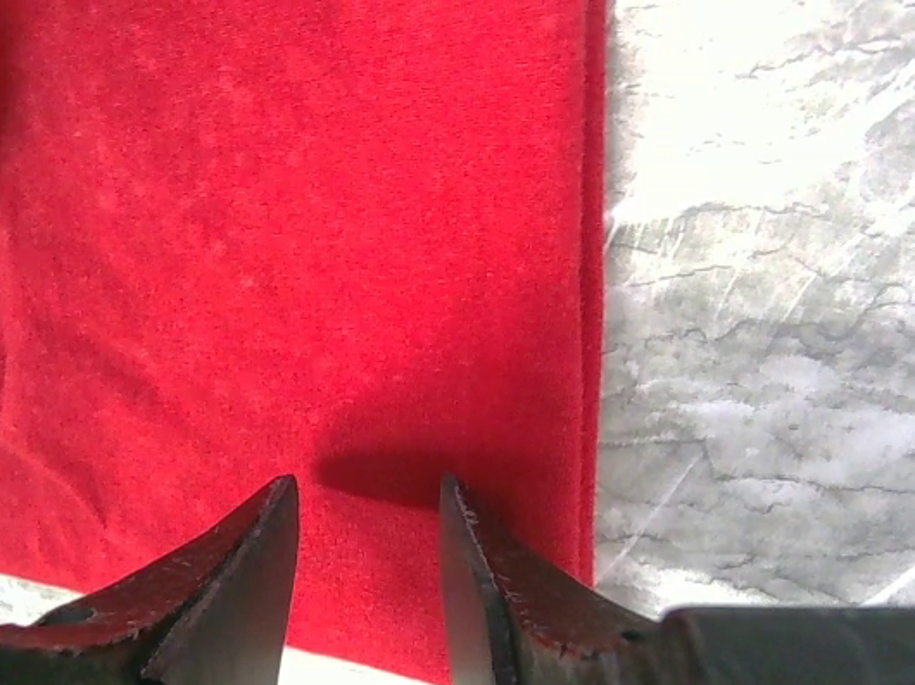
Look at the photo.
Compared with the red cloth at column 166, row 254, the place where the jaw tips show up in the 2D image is lower.
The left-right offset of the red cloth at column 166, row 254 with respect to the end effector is 0.044 meters to the left.
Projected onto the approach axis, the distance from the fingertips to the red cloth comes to 0.040 meters.
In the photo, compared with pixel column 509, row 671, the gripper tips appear higher.
